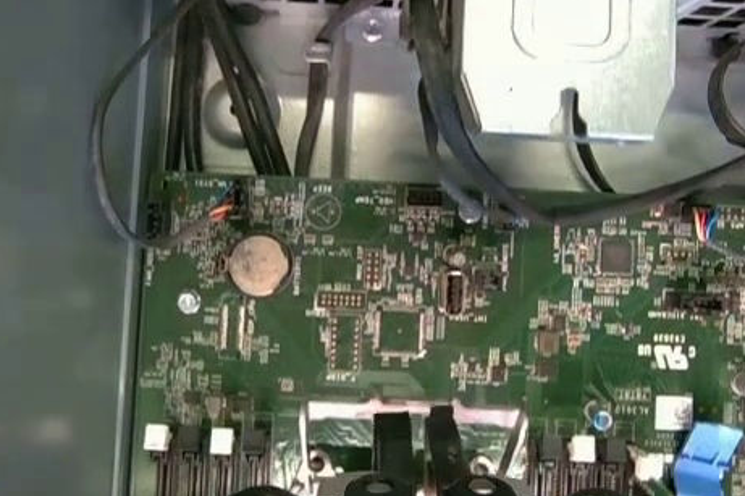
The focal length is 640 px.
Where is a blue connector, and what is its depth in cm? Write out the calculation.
Position in the image: (703, 459)
Opposite edges: (675, 459), (724, 472)
Size in the image = √((724 - 675)² + (472 - 459)²) = 51 px
Physical size ≈ 1.7 cm
Depth = focal length × physical size / size in the image = 640 × 1.7 / 51 = 21.3 cm
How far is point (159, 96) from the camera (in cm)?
22.9
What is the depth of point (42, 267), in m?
0.15
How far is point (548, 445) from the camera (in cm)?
20.3
